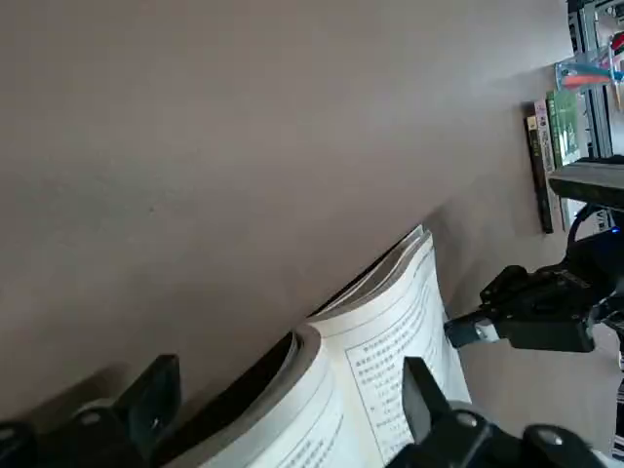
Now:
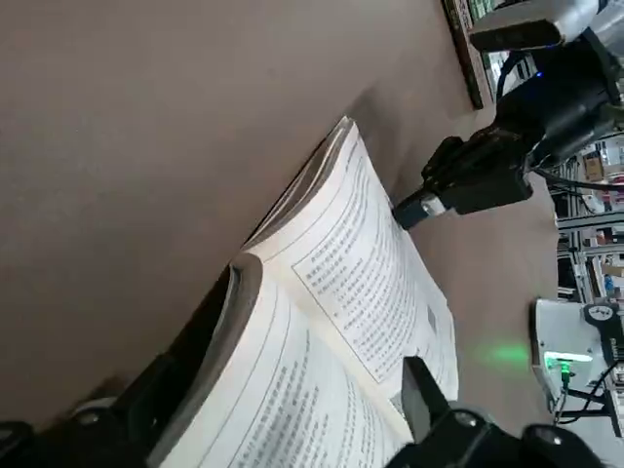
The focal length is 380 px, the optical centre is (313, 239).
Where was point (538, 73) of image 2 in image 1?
[614, 229]
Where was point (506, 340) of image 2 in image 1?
out of view
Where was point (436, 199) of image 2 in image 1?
[490, 326]
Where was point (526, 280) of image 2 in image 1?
[577, 421]
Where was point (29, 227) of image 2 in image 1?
[150, 291]
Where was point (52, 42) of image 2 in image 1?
[206, 149]
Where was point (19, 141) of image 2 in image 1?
[163, 222]
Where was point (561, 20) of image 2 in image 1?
out of view
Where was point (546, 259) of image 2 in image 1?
[604, 407]
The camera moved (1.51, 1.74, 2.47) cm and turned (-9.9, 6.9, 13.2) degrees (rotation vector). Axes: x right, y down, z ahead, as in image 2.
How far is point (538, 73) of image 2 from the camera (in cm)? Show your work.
Same point in image 1: (614, 229)
Lens distortion: small
Corrected for the turn = (614, 229) rotated by (9.9, -6.9, -13.2) degrees = (538, 106)
Disparity in y = 106 - 73 = 33 px
Pixels from centre = 106 - 239 = -133 px
Depth = (focal length * move down - pixels from centre * move ahead) / disparity = (380 * 1.74 - (-133) * 2.47) / 33 = (661.2 - (-328.51)) / 33 = 989.71 / 33 = 30.0 cm
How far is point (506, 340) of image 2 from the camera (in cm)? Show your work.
Same point in image 1: out of view, so can't triangulate
Depth ≈ 60.7 cm
